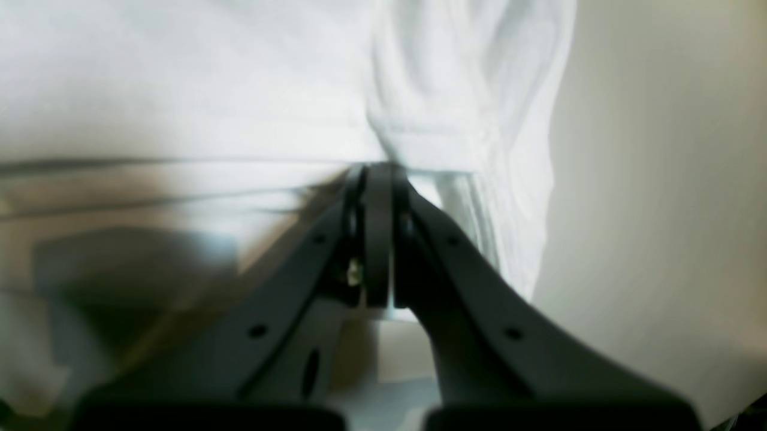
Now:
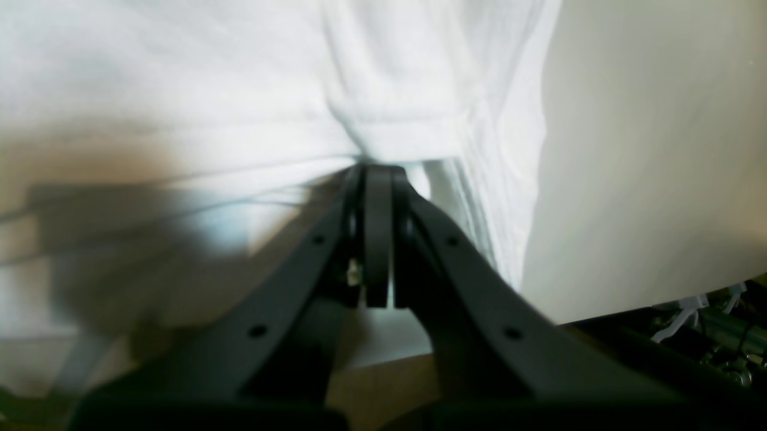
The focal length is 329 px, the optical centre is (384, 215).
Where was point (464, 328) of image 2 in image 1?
on the gripper
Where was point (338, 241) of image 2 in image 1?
on the gripper
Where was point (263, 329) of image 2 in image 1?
on the gripper
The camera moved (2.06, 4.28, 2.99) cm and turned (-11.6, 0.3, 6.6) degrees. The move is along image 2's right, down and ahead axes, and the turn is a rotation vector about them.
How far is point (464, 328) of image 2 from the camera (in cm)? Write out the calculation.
In image 1: it moves with the camera, so can't triangulate
Estimated depth: about 6.6 cm
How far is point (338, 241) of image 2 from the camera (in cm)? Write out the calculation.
In image 1: it moves with the camera, so can't triangulate
Estimated depth: about 8.5 cm
